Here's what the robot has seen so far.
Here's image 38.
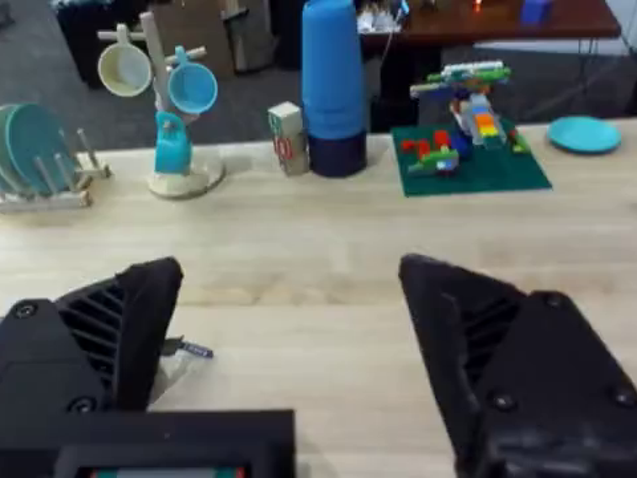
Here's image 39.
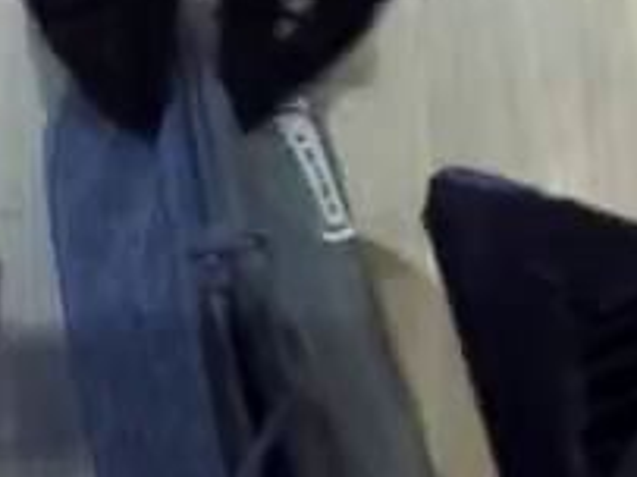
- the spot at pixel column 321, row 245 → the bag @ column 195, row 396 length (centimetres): 5.1
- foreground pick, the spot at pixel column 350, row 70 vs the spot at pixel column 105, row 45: spot at pixel column 105, row 45
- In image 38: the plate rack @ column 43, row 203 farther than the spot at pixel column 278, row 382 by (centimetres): 21.0
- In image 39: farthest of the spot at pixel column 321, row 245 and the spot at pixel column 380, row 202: spot at pixel column 380, row 202
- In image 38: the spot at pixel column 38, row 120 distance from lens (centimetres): 58.8
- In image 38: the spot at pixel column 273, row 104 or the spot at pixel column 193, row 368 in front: spot at pixel column 193, row 368
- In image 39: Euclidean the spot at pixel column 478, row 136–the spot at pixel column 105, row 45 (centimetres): 14.9
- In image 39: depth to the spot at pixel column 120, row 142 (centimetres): 24.9
